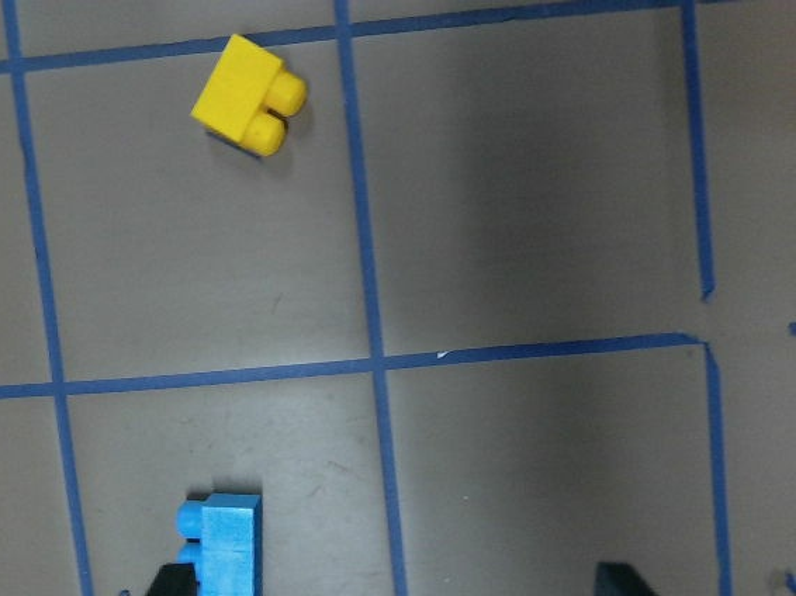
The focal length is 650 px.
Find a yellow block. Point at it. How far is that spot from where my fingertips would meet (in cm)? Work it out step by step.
Where the fingertips would meet: pixel (400, 573), depth ≈ 16.0 cm
Yellow block: pixel (251, 85), depth ≈ 43.7 cm
Ahead = object depth − fingertip depth = 43.7 − 16.0 = 27.7 cm
Right of the fingertips ≈ -7.9 cm
Down from the fingertips ≈ -22.9 cm
Total distance = √(ahead² + right² + down²) = √(27.7² + (-7.9)² + (-22.9)²) = 36.8 cm
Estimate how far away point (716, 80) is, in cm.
45.6
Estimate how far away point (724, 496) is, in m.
0.479
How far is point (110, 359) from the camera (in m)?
0.488
